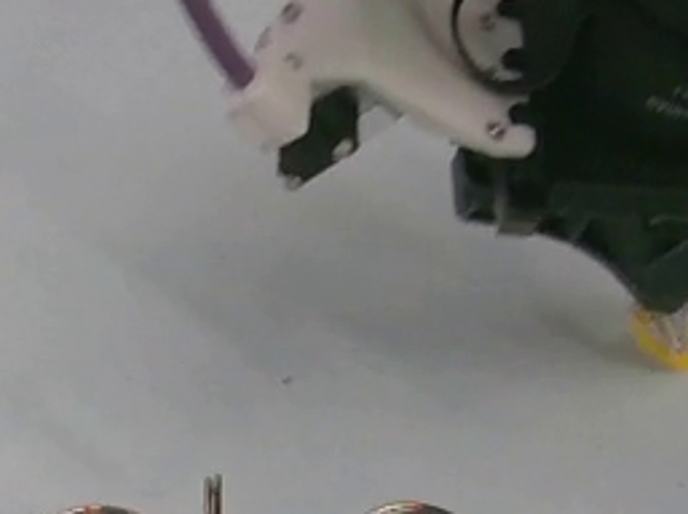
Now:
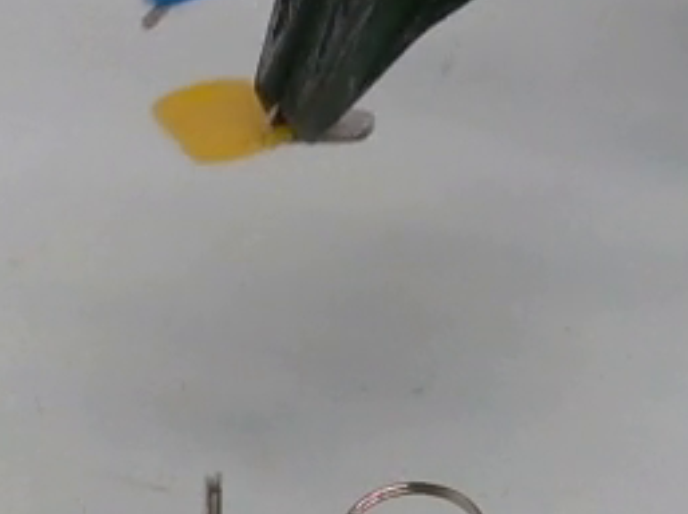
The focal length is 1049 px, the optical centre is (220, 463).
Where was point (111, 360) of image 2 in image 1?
[366, 245]
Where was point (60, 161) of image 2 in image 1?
hidden
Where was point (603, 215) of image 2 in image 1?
out of view
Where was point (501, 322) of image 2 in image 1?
out of view
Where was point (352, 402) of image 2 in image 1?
[581, 361]
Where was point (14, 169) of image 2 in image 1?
hidden
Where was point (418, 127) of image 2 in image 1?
out of view
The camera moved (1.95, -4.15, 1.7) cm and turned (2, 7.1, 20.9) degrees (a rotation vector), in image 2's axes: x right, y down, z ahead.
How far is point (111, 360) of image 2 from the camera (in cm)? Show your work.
Match in image 1: (366, 245)
Lens distortion: small
Without the rotation = (366, 245) rotated by (-2, -7.1, -20.9) degrees = (158, 269)
Disparity in y = 269 - 360 = -91 px
Pixels from centre = 269 - 463 = -194 px
Depth = (focal length · move down - pixels from centre · move ahead) / disparity = (1049 · (-4.15) - (-194) · 1.7) / (-91) = (-4353.35 - (-329.8)) / (-91) = -4023.55 / (-91) = 44.2 cm
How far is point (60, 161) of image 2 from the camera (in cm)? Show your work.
Match in image 1: hidden, so can't triangulate
Estimated depth ≈ 49.0 cm
